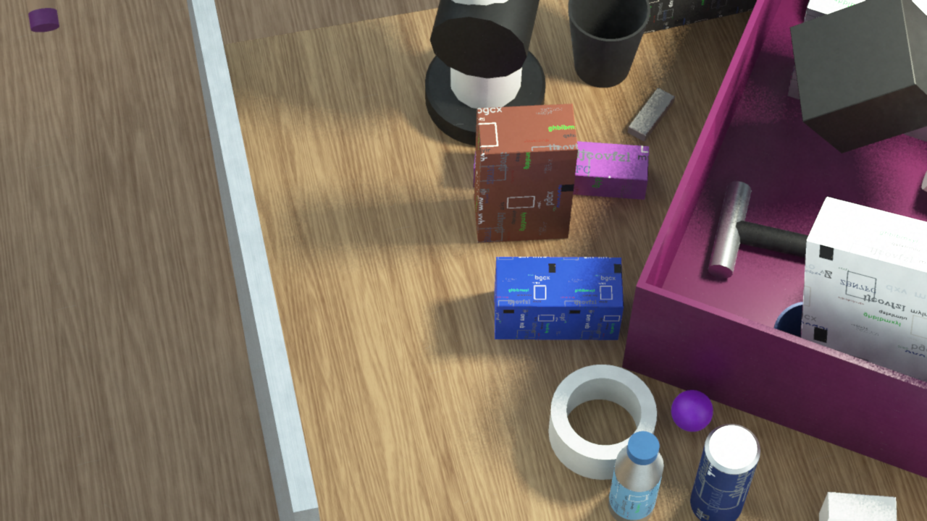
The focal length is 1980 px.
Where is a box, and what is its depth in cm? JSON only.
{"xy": [558, 298], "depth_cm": 203.6}
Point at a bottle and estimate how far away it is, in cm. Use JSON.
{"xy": [636, 478], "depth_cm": 189.7}
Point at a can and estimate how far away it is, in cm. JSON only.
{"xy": [725, 473], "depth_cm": 187.5}
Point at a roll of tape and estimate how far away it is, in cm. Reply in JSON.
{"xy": [592, 388], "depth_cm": 203.4}
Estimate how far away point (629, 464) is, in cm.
189.1
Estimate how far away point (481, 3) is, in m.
2.043
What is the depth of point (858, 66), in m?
1.986
